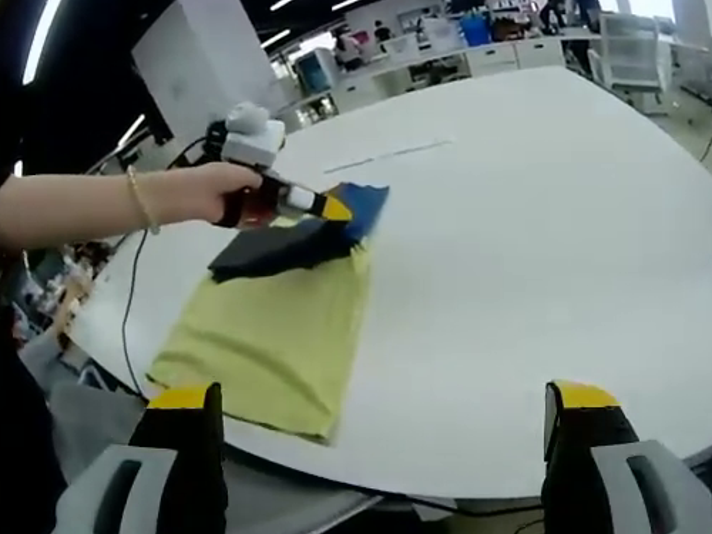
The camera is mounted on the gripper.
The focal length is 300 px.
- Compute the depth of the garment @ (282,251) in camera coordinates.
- ~18.4 inches.
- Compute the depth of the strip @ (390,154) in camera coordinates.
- ~23.4 inches.
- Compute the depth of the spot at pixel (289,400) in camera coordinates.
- ~10.4 inches.
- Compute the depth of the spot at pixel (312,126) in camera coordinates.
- ~46.5 inches.
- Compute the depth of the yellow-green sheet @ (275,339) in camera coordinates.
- ~13.0 inches.
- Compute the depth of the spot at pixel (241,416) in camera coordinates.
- ~10.8 inches.
